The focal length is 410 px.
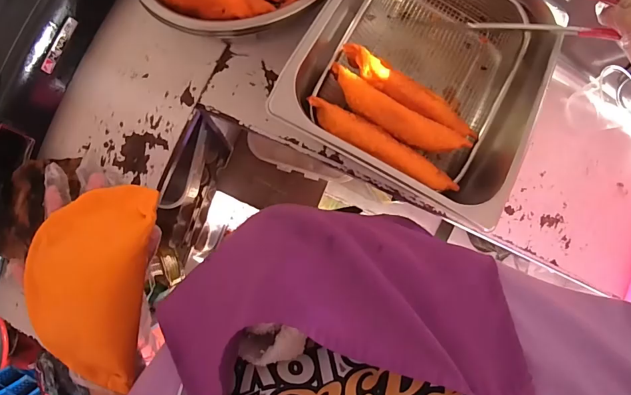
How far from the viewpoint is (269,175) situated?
0.795 metres

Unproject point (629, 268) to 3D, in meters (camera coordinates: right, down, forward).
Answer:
(0.550, 0.124, 0.557)

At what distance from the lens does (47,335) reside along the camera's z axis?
0.897 feet

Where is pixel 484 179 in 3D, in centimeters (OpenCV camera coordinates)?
(20.9, -2.3, 47.8)

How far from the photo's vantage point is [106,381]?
0.299 metres

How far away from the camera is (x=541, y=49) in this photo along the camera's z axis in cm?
45.4

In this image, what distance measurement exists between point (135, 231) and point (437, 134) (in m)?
0.312

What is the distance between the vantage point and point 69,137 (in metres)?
0.505

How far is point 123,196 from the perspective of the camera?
0.308 metres

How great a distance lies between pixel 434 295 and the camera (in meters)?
0.207

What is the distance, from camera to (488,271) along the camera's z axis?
227 millimetres

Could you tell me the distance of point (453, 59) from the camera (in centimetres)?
55.4

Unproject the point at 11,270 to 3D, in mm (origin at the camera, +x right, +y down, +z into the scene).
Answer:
(-258, 60, 272)
